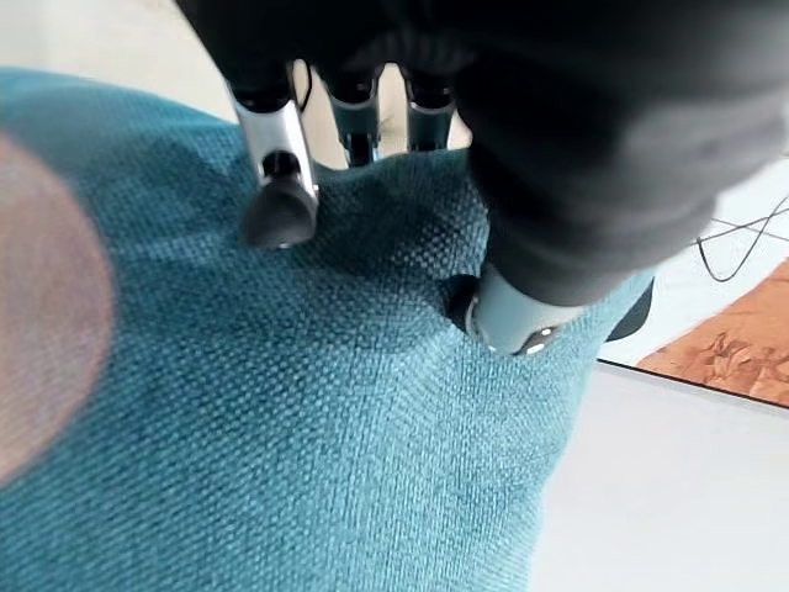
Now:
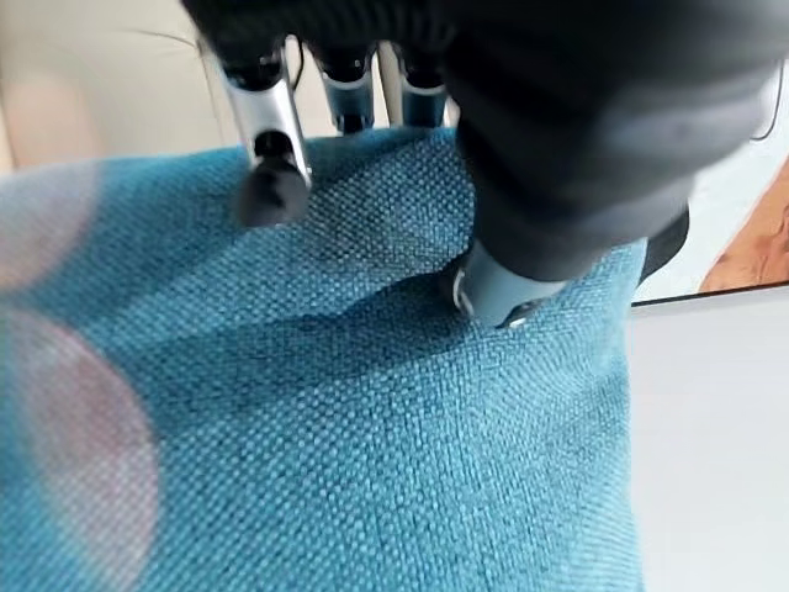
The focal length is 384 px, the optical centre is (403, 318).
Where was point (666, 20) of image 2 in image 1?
on the gripper
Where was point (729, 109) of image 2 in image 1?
on the gripper
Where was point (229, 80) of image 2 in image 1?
on the gripper
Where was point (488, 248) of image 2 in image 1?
on the gripper
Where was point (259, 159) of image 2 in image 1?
on the gripper
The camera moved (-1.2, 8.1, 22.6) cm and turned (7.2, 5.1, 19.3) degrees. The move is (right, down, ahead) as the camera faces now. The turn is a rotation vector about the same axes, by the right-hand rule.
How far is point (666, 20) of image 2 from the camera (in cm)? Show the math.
In image 1: it moves with the camera, so can't triangulate
Depth: about 3.8 cm
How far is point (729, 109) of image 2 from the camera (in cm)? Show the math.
In image 1: it moves with the camera, so can't triangulate
Depth: about 4.5 cm
